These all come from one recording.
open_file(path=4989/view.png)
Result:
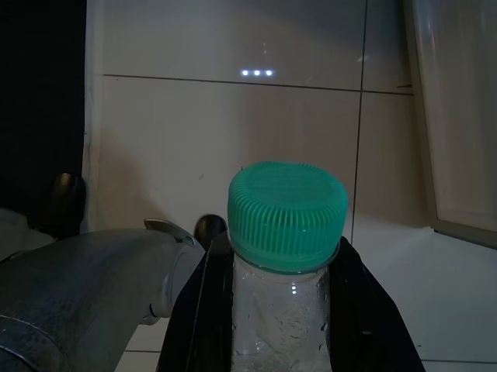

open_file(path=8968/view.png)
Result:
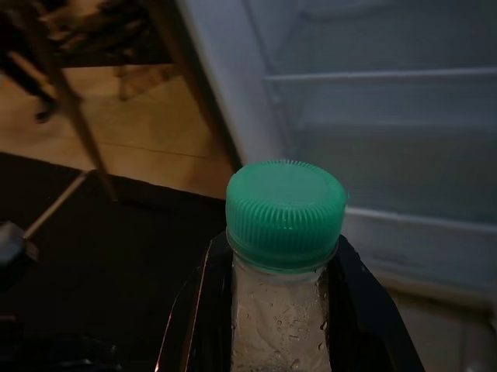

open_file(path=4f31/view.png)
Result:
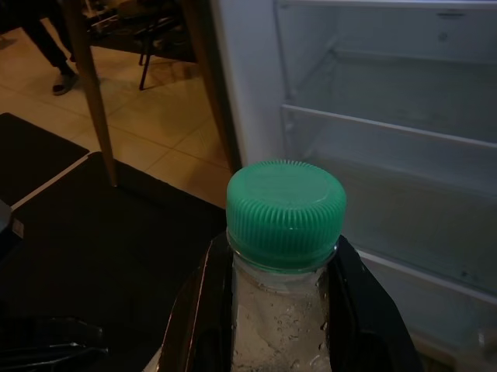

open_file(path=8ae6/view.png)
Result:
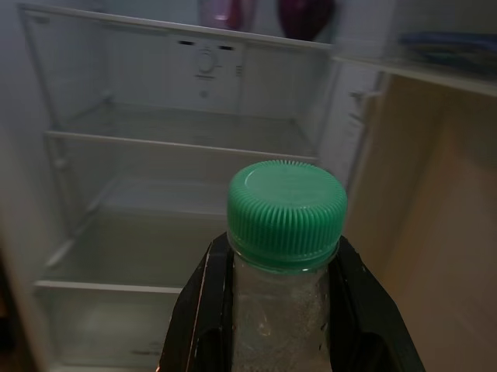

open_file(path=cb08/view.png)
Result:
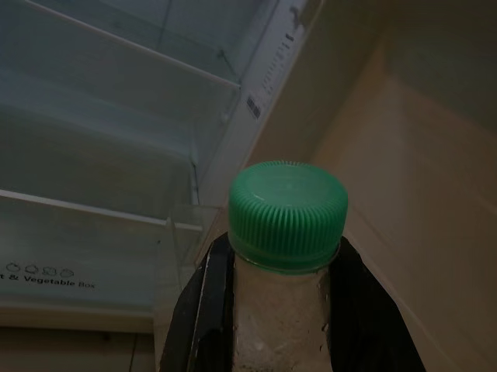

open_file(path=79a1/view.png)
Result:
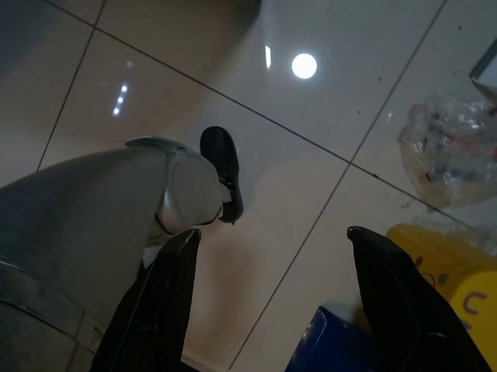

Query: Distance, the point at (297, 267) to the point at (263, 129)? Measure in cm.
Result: 29.4
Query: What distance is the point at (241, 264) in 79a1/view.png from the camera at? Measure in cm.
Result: 67.0
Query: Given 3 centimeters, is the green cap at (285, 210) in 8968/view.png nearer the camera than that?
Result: No.
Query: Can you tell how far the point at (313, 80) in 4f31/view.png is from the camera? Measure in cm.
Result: 63.3
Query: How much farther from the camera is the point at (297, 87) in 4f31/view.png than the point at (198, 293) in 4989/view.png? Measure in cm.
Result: 51.2
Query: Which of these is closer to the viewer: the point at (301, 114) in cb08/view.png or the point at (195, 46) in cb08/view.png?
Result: point at (301, 114) in cb08/view.png
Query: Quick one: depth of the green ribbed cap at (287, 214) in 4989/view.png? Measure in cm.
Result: 6.5
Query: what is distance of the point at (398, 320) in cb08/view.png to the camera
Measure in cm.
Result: 6.7
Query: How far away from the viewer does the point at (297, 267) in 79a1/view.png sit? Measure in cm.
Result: 65.8
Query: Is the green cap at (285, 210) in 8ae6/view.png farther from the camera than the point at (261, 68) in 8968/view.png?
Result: No.
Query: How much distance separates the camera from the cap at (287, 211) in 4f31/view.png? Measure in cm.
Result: 6.7
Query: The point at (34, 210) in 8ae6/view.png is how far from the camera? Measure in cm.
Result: 48.4
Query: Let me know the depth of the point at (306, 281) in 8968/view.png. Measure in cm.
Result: 8.1
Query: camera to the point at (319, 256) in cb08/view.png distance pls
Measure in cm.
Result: 6.9
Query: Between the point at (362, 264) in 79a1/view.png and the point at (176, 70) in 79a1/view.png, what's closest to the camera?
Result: point at (362, 264) in 79a1/view.png
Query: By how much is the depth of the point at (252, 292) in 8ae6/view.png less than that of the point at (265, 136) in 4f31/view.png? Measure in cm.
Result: 47.3
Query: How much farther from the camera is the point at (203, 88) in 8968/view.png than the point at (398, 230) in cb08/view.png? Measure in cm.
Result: 22.3
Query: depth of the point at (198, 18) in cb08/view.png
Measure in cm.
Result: 64.3
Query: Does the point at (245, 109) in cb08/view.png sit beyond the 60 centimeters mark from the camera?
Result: No.
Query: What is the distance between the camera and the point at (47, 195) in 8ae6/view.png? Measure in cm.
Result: 50.9
